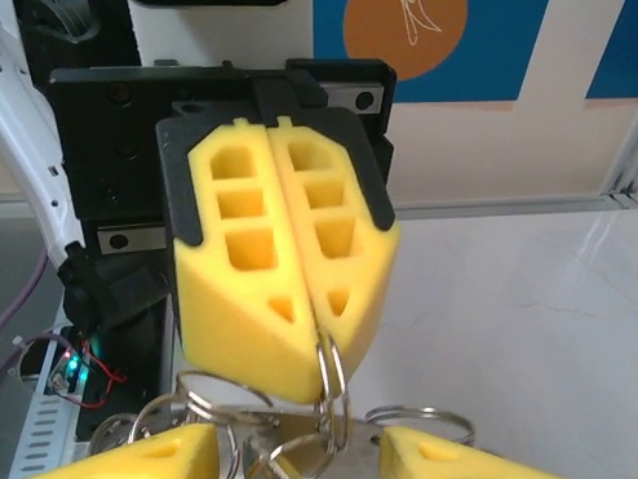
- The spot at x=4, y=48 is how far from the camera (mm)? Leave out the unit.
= 395
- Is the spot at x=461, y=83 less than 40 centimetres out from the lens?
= nope
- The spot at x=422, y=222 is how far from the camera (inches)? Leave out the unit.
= 29
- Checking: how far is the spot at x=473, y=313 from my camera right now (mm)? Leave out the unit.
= 591
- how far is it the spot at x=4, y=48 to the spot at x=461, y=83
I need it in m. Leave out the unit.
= 0.57
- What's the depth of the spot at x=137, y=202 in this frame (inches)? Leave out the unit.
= 6
